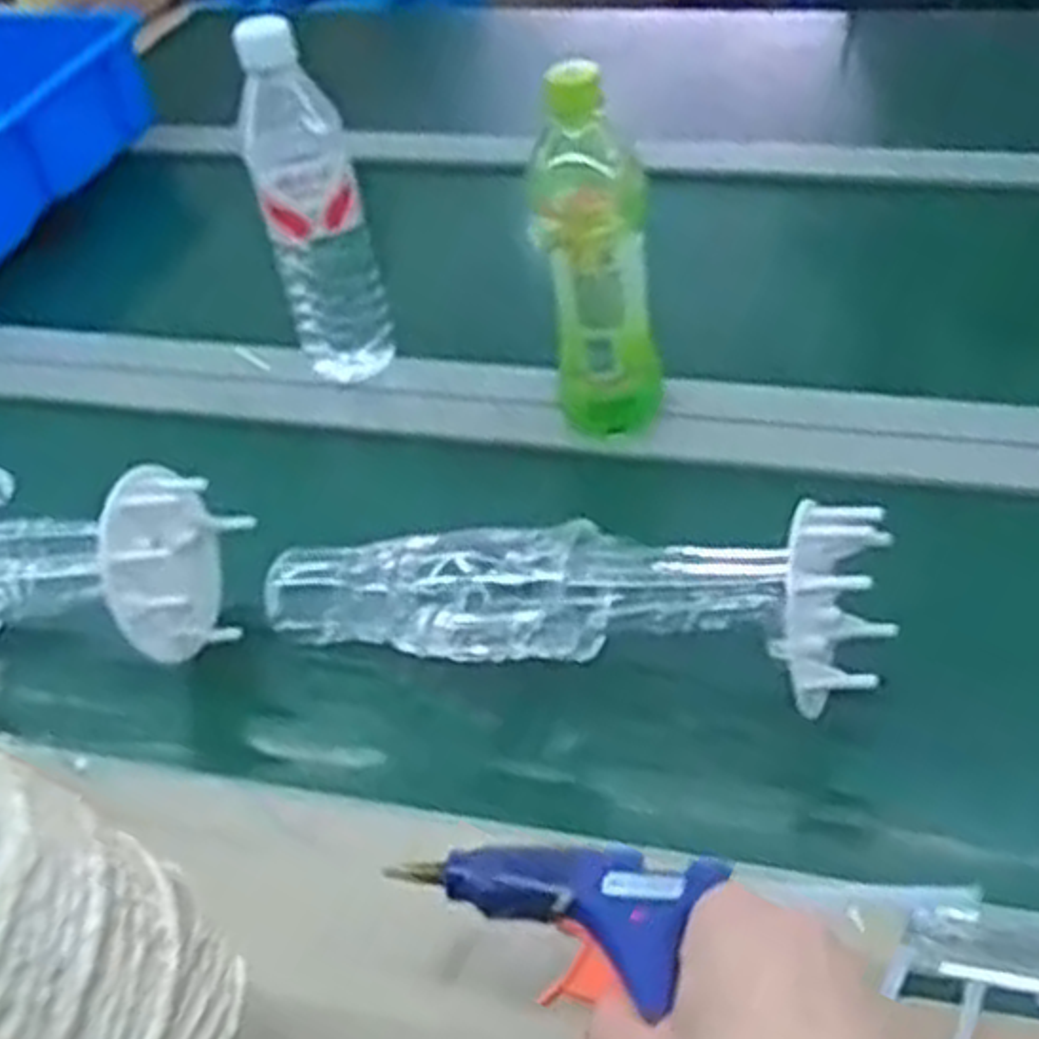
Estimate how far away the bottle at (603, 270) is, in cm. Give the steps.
Opposite edges: (574, 59), (608, 438)
Actual span ~ 22.6 cm
Apparent span = sqrt((608 - 574)**2 + (438 - 59)**2) = 381 px
Focal length ~ 1360 px
Depth = focal length * actual span / apparent span = 1360 * 22.6 / 381 = 80.7 cm
